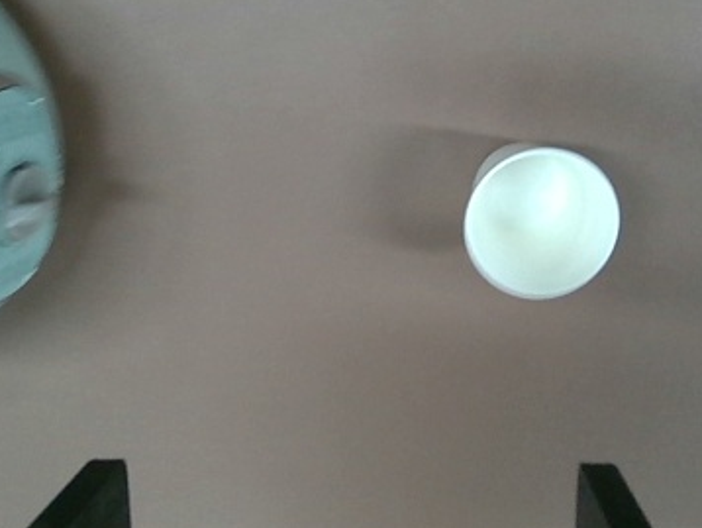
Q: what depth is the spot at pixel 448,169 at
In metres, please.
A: 0.454 m
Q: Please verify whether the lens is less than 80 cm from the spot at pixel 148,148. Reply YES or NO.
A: YES
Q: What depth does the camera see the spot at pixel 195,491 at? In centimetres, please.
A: 54.1 cm
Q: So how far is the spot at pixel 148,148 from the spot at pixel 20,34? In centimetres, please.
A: 9.7 cm
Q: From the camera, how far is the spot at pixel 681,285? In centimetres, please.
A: 46.7 cm
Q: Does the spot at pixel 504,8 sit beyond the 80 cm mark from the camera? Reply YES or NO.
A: NO
